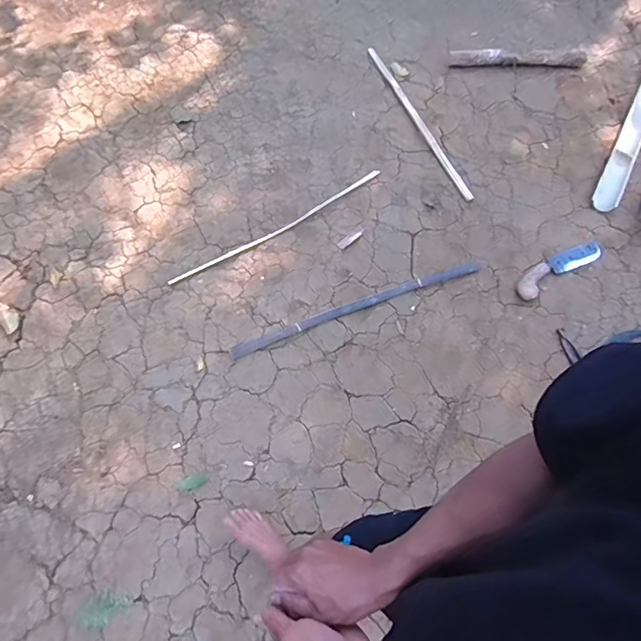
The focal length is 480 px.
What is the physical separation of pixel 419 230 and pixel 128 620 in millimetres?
1457

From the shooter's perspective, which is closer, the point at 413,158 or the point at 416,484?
the point at 416,484

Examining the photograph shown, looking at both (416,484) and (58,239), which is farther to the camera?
(58,239)

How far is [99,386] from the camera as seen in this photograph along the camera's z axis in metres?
1.50

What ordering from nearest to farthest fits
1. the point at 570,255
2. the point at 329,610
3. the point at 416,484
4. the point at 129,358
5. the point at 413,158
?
the point at 329,610, the point at 416,484, the point at 129,358, the point at 570,255, the point at 413,158

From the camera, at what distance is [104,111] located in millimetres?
1953

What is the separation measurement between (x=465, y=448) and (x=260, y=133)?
139.4 cm

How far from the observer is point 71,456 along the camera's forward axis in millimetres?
1393

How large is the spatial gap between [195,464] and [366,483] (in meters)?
0.49

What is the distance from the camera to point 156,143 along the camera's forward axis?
6.150ft

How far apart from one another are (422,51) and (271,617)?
228.2 centimetres

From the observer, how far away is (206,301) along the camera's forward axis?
1621 millimetres

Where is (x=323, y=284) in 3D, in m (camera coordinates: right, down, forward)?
(0.010, -0.126, 1.637)

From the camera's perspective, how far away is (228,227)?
1733mm

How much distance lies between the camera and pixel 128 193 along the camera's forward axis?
178.8 cm

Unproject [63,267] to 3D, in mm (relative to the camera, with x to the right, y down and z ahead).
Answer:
(-903, -188, 1675)

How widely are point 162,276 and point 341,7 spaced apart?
5.263 ft

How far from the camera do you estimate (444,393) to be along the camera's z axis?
4.910 feet

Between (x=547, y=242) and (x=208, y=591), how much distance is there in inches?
60.40

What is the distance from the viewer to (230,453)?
141.4cm

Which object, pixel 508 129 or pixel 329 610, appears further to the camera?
pixel 508 129

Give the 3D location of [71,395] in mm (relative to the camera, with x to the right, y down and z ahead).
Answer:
(-766, 228, 1481)

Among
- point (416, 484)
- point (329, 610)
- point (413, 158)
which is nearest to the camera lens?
point (329, 610)
